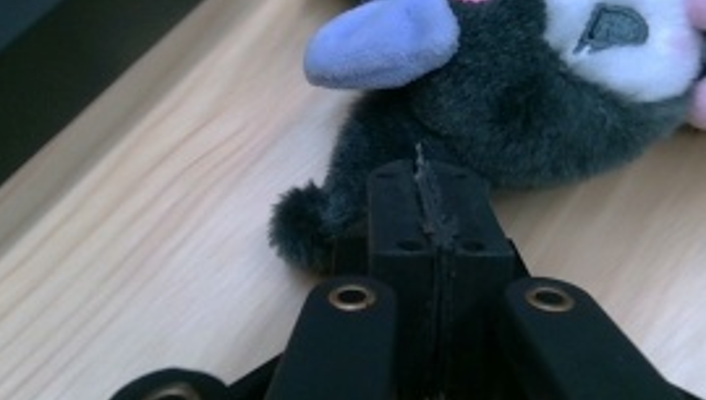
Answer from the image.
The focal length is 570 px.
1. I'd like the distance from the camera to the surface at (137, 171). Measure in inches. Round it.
Somewhere near 5 inches.
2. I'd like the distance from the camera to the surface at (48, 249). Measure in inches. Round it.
Somewhere near 5 inches.
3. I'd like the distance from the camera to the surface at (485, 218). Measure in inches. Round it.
Somewhere near 3 inches.
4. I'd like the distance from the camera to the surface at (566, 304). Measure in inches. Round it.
Somewhere near 3 inches.
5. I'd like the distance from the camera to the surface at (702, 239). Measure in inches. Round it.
Somewhere near 5 inches.
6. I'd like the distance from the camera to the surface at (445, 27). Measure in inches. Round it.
Somewhere near 4 inches.
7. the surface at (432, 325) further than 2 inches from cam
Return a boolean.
true
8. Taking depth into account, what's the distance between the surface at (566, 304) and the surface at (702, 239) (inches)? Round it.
Best guess: 3 inches.
